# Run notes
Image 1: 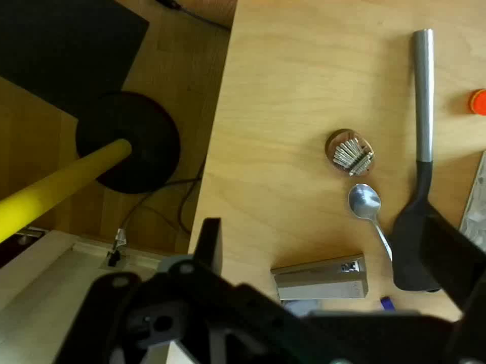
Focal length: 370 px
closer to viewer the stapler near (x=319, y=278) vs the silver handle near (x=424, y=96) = the silver handle
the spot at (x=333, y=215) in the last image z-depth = 21 in
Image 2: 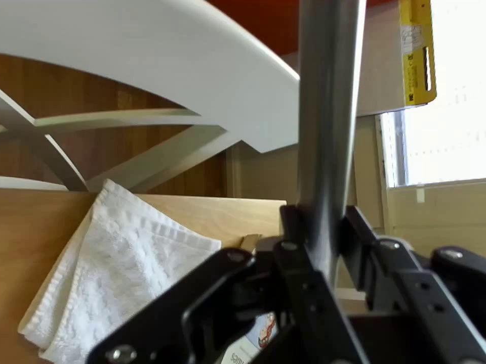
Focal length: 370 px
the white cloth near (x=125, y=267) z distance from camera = 13 in
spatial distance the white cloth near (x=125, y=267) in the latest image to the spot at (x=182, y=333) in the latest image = 11 in
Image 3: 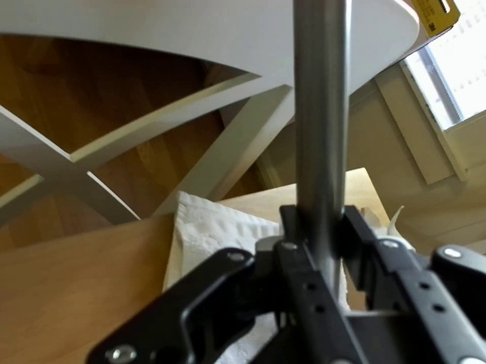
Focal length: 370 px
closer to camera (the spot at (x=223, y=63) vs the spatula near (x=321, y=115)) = the spatula near (x=321, y=115)
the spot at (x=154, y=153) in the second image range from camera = 19 in
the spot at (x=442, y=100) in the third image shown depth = 41 in
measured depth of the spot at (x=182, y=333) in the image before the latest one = 3 in
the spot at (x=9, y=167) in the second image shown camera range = 38 in
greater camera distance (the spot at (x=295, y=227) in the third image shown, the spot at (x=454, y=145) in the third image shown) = the spot at (x=454, y=145) in the third image shown
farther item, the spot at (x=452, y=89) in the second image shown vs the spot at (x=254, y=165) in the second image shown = the spot at (x=254, y=165) in the second image shown
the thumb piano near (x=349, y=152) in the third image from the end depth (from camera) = 19 in
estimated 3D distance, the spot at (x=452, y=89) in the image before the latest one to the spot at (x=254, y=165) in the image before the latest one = 30 in
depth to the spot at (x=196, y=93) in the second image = 13 in
